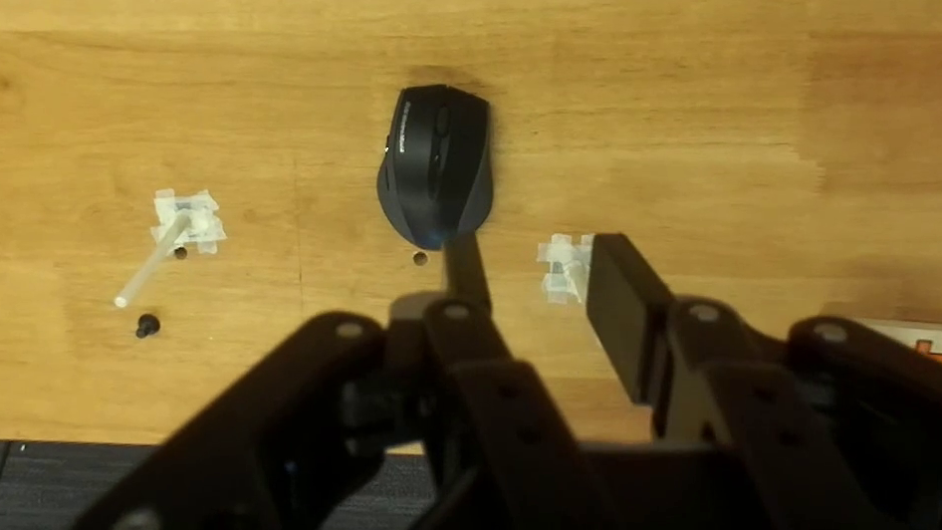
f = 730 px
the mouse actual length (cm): 10.1
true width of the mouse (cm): 6.6
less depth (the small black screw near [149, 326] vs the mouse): mouse
